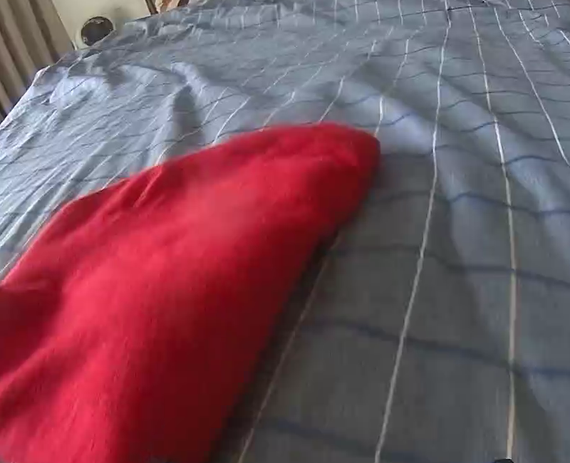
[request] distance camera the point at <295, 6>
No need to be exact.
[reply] 98 cm.
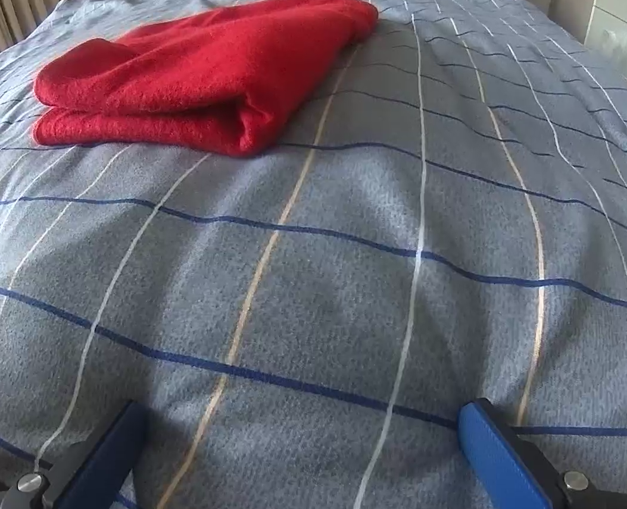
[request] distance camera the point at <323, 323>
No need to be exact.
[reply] 10 cm.
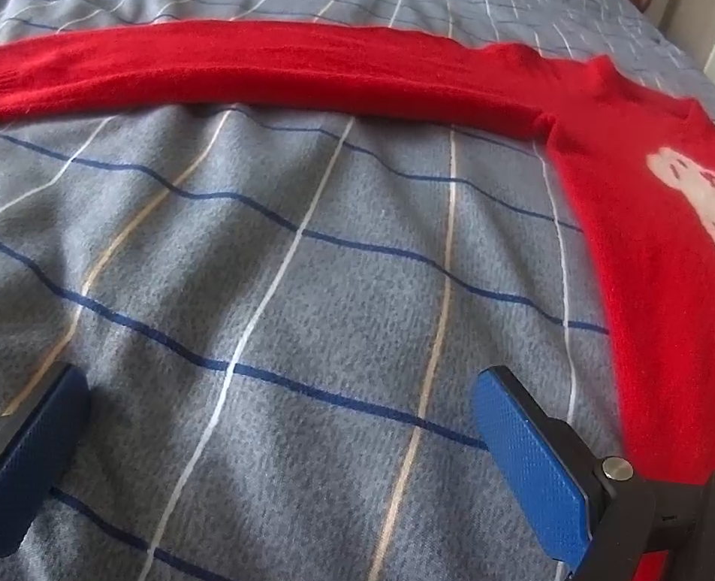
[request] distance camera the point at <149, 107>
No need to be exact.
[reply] 16 cm.
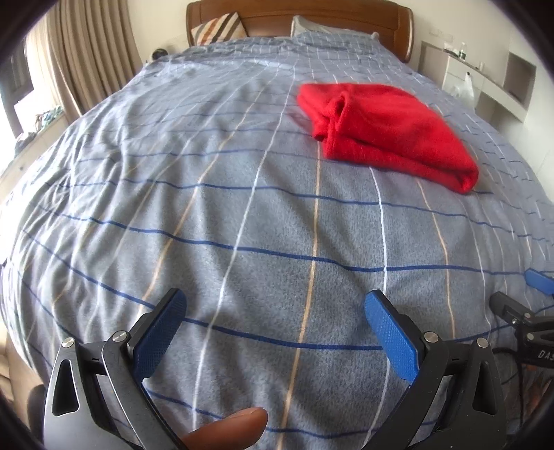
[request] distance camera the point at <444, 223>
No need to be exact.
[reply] 13 cm.
